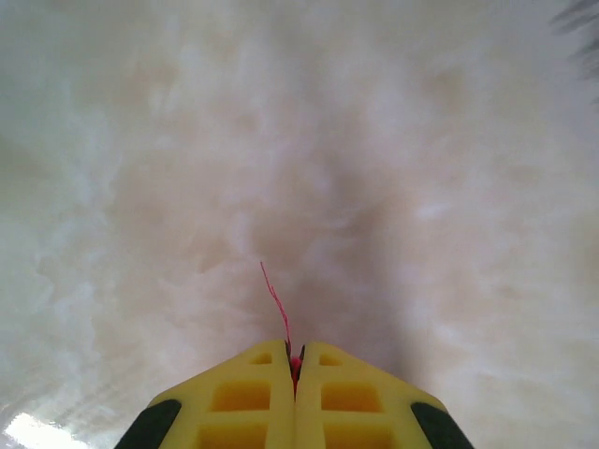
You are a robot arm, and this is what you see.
Along the camera's viewing axis, the spot at pixel <83, 343> is 19.5 cm out.
The z-distance from the camera to the spot at pixel <139, 198> is 19.4 cm.
By my estimate, the spot at pixel <381, 177> is 23.1 cm from the camera.
The camera sees the spot at pixel <489, 109> at a depth of 24.7 cm.
Of the two, the spot at pixel <361, 333> and the spot at pixel <38, 336>, the farther is the spot at pixel <361, 333>.
